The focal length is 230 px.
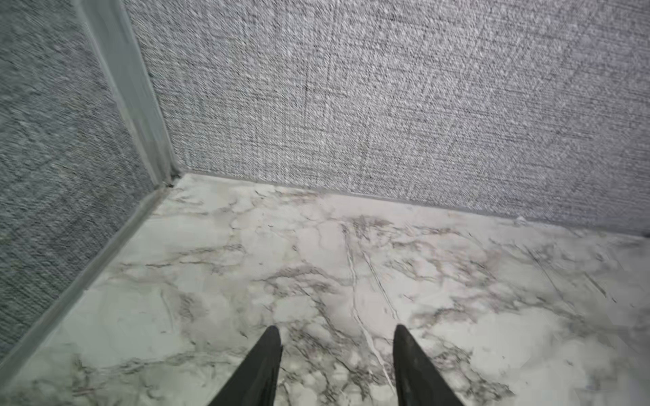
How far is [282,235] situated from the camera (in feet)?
1.30

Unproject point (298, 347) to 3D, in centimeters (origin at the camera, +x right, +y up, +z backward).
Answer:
(-4.5, -16.2, -28.1)

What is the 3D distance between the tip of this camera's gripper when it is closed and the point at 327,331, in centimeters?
22.9

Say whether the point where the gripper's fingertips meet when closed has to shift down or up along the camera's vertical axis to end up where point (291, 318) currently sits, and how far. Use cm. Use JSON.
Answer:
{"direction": "down", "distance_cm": 8.7}

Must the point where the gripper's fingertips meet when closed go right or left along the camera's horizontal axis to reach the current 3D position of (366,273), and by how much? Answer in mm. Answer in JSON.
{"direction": "right", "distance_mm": 53}

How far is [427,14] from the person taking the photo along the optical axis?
0.34 m

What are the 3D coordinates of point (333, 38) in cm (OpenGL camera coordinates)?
(-0.2, 25.5, -36.3)

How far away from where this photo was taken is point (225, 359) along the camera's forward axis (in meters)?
0.26

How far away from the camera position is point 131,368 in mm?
244

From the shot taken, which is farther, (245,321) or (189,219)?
(189,219)

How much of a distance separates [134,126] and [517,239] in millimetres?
783

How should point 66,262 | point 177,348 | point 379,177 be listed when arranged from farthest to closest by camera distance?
1. point 379,177
2. point 66,262
3. point 177,348

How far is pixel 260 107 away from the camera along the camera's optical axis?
17.06 inches

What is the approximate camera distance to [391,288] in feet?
1.17

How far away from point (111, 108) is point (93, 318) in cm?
31.0

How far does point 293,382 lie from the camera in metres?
0.26

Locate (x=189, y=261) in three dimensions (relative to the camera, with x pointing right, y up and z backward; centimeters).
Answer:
(-21.7, -7.4, -33.8)

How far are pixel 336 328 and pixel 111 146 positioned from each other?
46.3cm

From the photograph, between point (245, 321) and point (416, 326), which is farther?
point (416, 326)

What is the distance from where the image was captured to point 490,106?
425mm

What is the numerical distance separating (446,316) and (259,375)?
0.34 m

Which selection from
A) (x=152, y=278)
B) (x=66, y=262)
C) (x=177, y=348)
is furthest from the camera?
(x=66, y=262)

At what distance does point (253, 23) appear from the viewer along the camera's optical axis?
0.35 metres

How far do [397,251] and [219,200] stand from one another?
0.35m

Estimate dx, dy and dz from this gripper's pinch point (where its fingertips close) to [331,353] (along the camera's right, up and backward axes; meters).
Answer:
(-0.004, -0.118, -0.188)

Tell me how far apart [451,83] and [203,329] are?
520 mm

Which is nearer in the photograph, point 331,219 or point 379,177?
point 331,219
